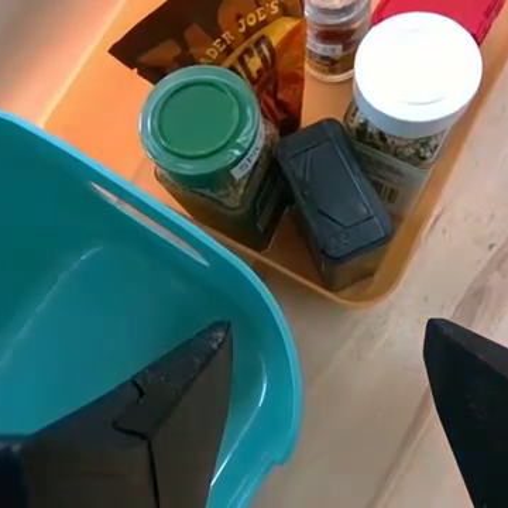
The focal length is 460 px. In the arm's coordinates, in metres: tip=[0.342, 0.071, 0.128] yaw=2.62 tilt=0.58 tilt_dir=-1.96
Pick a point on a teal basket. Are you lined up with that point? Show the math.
Teal basket: at (21, 281)
Going straight down, the gripper lands at: (331, 352)
Offset right in the picture ≈ -0.173 m
Offset up in the picture ≈ 0.039 m
Picture right, in the arm's axes = (cos(yaw), sin(yaw)) = (cos(2.62), sin(2.62)) = (-0.867, 0.498)
Picture up, in the arm's axes = (-sin(yaw), cos(yaw)) = (-0.498, -0.867)
Move = offset right × picture right + offset up × picture up = -0.173 × (-0.867, 0.498) + 0.039 × (-0.498, -0.867) = (0.131, -0.120) m
New position = tip + move = (0.342, 0.071) + (0.131, -0.120) = (0.473, -0.049) m
Length of the move = √(0.131² + (-0.120)²) = 0.178 m
Lined up (within 0.02 m)? 0.178 ≥ 0.02, so no
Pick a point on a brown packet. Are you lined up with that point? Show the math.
Brown packet: at (242, 35)
Going straight down, the gripper lands at: (331, 352)
Offset right in the picture ≈ -0.033 m
Offset up in the picture ≈ 0.128 m
Picture right, in the arm's axes = (cos(yaw), sin(yaw)) = (cos(2.62), sin(2.62)) = (-0.867, 0.498)
Picture up, in the arm's axes = (-sin(yaw), cos(yaw)) = (-0.498, -0.867)
Move = offset right × picture right + offset up × picture up = -0.033 × (-0.867, 0.498) + 0.128 × (-0.498, -0.867) = (-0.035, -0.127) m
New position = tip + move = (0.342, 0.071) + (-0.035, -0.127) = (0.307, -0.056) m
Length of the move = √((-0.035)² + (-0.127)²) = 0.132 m
Lined up (within 0.02 m)? 0.132 ≥ 0.02, so no
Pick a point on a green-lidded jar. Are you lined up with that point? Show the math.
Green-lidded jar: at (206, 134)
Going straight down, the gripper lands at: (331, 352)
Offset right in the picture ≈ -0.042 m
Offset up in the picture ≈ 0.074 m
Picture right, in the arm's axes = (cos(yaw), sin(yaw)) = (cos(2.62), sin(2.62)) = (-0.867, 0.498)
Picture up, in the arm's axes = (-sin(yaw), cos(yaw)) = (-0.498, -0.867)
Move = offset right × picture right + offset up × picture up = -0.042 × (-0.867, 0.498) + 0.074 × (-0.498, -0.867) = (0.000, -0.085) m
New position = tip + move = (0.342, 0.071) + (0.000, -0.085) = (0.342, -0.014) m
Length of the move = √(0.000² + (-0.085)²) = 0.085 m
Lined up (within 0.02 m)? 0.085 ≥ 0.02, so no
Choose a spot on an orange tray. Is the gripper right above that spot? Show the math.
Orange tray: at (31, 65)
Going straight down, the gripper lands at: (331, 352)
Offset right in the picture ≈ -0.179 m
Offset up in the picture ≈ 0.174 m
Picture right, in the arm's axes = (cos(yaw), sin(yaw)) = (cos(2.62), sin(2.62)) = (-0.867, 0.498)
Picture up, in the arm's axes = (-sin(yaw), cos(yaw)) = (-0.498, -0.867)
Move = offset right × picture right + offset up × picture up = -0.179 × (-0.867, 0.498) + 0.174 × (-0.498, -0.867) = (0.069, -0.240) m
New position = tip + move = (0.342, 0.071) + (0.069, -0.240) = (0.411, -0.169) m
Length of the move = √(0.069² + (-0.240)²) = 0.250 m
Lined up (within 0.02 m)? 0.250 ≥ 0.02, so no
